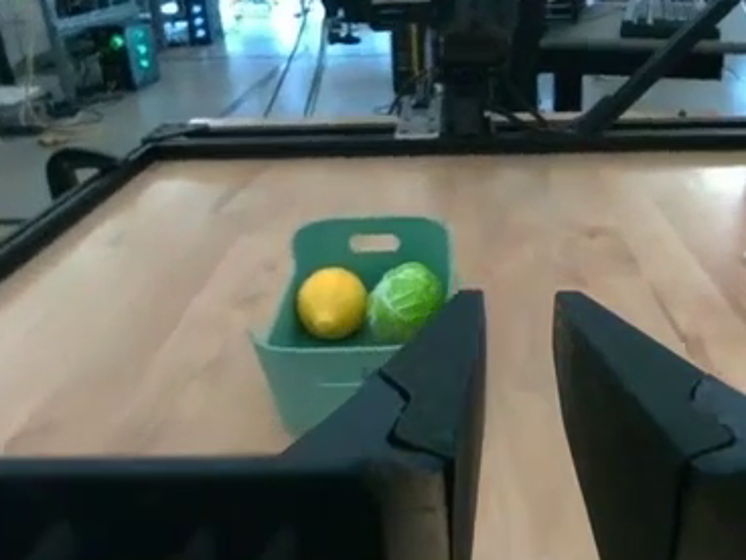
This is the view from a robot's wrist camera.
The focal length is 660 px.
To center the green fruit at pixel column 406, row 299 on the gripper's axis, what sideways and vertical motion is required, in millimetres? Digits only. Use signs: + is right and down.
(-44, 121)

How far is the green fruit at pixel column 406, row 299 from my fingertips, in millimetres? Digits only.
275

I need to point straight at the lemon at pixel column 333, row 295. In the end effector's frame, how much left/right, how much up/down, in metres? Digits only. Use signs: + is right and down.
(-0.088, 0.123)

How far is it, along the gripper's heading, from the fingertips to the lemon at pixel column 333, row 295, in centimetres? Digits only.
25.1

